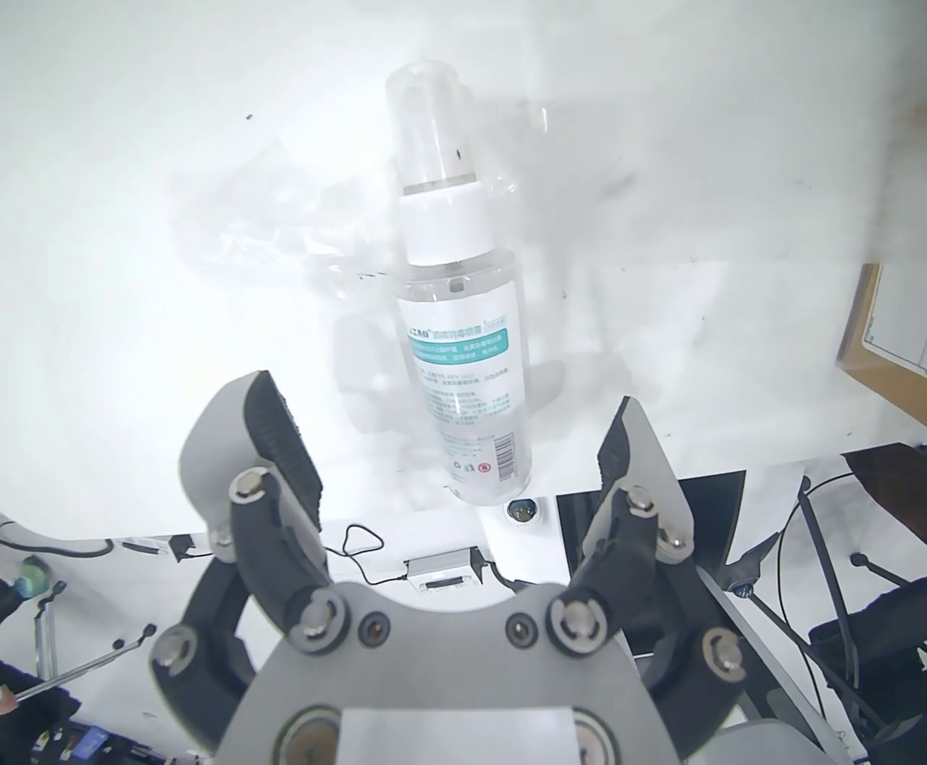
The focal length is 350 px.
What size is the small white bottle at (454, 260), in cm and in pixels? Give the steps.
Actual span ≈ 15.1 cm
Edge pixels: (429, 61), (485, 504)
Span in the image = √((485 − 429)² + (504 − 61)²) = 447 px
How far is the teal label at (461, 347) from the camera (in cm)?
11.1
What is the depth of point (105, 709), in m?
2.05
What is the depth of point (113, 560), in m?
1.26
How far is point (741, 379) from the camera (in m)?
0.15
